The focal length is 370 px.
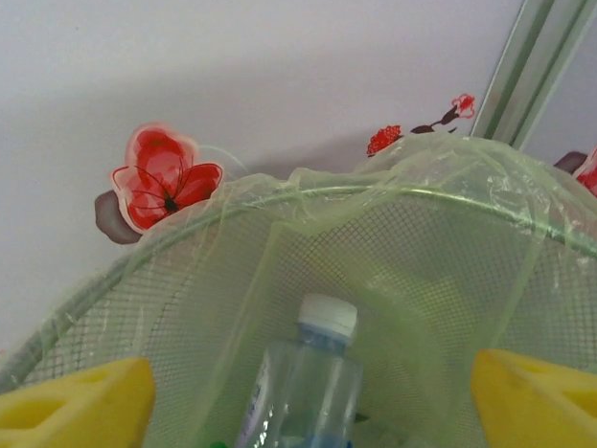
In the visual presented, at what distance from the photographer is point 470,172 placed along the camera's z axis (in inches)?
6.57

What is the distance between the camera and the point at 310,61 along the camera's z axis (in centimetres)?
23.1

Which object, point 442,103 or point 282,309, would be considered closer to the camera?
point 282,309

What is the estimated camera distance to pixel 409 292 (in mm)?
220

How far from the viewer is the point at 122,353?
5.64 inches

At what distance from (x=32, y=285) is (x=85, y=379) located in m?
0.230

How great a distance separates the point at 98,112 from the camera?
0.665 ft

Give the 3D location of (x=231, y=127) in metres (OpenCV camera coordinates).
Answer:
(-0.043, -0.062, 0.241)

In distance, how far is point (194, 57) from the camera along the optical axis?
203 mm

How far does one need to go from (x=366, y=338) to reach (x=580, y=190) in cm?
15.4

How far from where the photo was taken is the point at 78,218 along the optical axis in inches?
9.47

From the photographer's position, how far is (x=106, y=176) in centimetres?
22.9

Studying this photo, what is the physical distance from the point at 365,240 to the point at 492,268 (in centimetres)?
6.5

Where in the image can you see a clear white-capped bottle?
(307, 379)

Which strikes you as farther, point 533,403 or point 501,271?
point 501,271

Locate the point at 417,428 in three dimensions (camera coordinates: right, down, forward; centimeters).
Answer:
(9.2, 15.9, 28.5)

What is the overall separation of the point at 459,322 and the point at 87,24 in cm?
25.1

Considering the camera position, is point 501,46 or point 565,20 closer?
point 565,20
